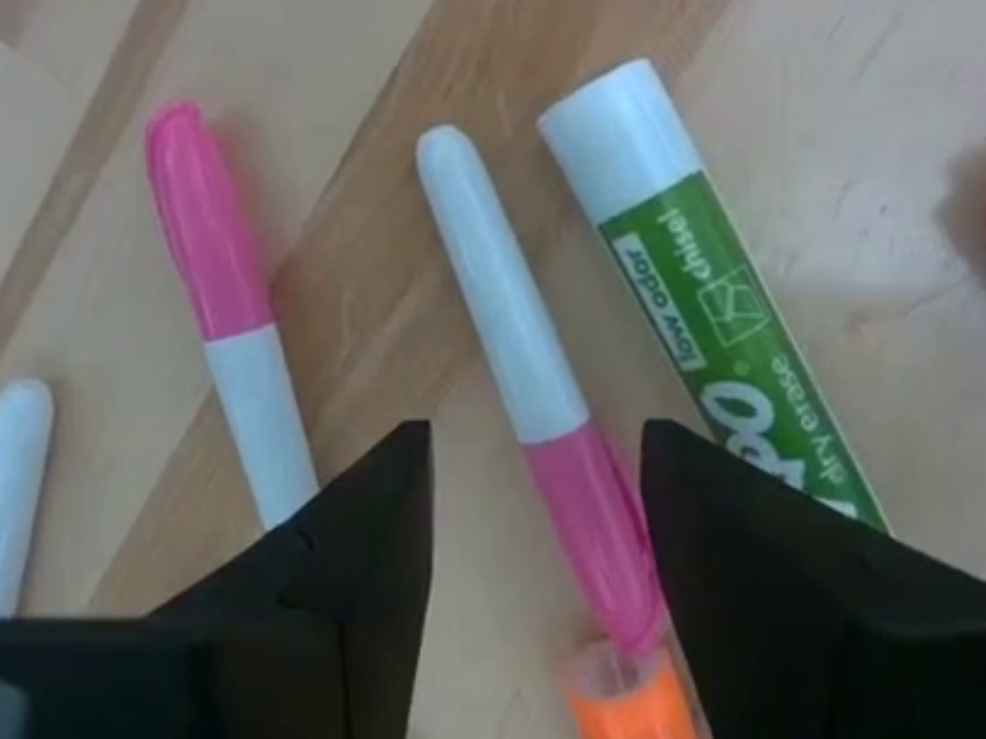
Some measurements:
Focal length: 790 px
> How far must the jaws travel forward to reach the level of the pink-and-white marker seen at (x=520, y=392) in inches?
0.5
